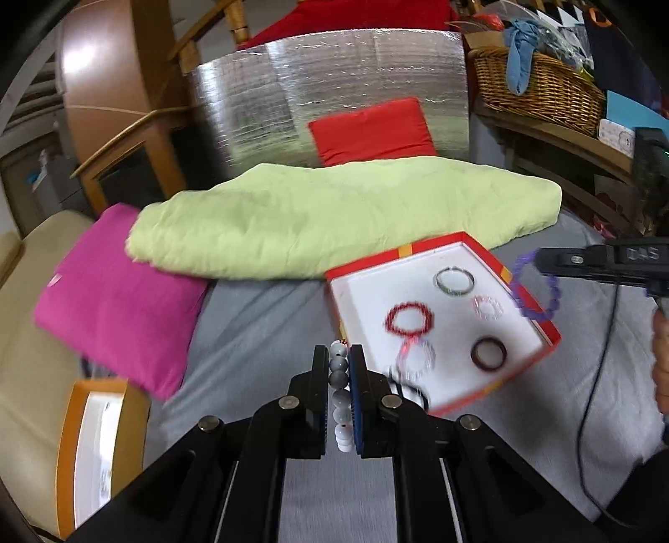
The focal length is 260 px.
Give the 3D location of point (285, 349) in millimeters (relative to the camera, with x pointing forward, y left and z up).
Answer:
(343, 67, -88)

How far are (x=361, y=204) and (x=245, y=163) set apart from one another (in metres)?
0.663

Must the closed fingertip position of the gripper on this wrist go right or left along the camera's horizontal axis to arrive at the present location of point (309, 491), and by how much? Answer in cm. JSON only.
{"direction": "left", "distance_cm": 2.6}

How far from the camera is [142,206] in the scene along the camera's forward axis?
67.7 centimetres

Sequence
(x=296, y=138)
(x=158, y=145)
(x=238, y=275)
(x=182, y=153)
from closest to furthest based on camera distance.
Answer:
(x=238, y=275) < (x=158, y=145) < (x=182, y=153) < (x=296, y=138)

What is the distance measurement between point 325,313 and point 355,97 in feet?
2.592

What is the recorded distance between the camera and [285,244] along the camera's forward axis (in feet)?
1.223

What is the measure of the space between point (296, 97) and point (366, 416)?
0.952 m

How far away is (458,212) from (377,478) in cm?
45.4

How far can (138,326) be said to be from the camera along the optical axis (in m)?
0.319

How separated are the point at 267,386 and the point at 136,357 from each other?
8.75 inches

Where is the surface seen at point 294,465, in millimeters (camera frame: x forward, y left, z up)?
(227, 43, -194)

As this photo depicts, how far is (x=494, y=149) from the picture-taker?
863 mm

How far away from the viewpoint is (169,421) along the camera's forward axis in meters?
0.278

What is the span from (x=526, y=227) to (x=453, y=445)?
0.524 m

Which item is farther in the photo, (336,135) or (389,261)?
(336,135)

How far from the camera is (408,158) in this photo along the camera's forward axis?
68.3cm

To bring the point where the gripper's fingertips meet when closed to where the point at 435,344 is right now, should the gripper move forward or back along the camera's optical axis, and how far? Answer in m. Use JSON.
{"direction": "forward", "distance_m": 0.172}

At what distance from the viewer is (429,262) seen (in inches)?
16.28

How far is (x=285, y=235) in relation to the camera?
37.8 cm

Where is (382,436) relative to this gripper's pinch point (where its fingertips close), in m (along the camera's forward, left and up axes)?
(-0.062, -0.015, -0.011)

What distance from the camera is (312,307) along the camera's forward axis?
394mm

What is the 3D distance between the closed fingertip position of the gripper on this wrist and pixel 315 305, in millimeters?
268

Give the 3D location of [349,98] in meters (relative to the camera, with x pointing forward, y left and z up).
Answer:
(0.726, -0.054, 0.662)

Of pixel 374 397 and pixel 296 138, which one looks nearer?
pixel 374 397

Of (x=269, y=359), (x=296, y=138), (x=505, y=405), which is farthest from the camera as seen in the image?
(x=296, y=138)

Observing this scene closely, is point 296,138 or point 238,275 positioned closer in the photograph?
point 238,275
